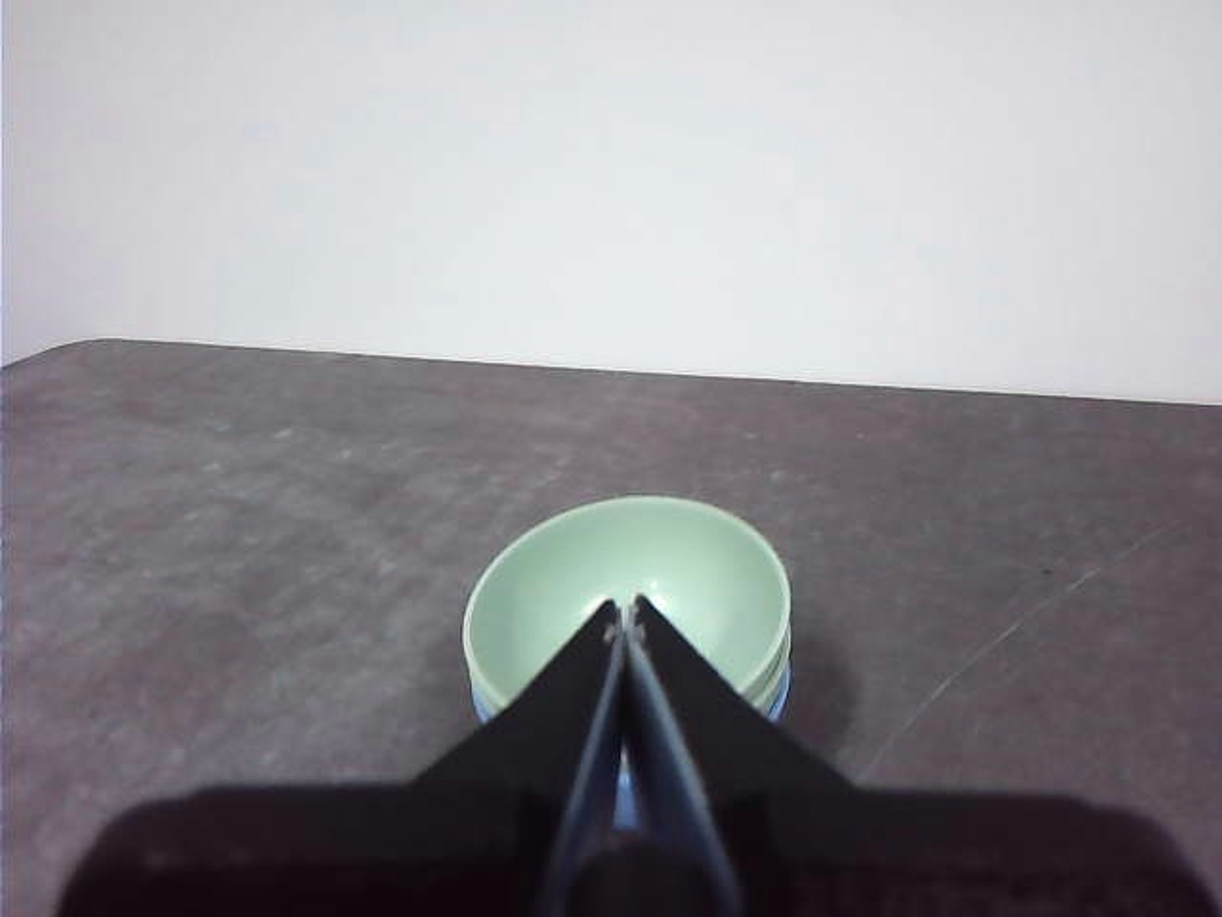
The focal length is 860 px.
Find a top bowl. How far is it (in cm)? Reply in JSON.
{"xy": [690, 554], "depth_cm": 40.3}
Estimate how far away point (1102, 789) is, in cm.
36.4
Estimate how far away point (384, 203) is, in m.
0.826
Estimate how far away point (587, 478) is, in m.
0.642
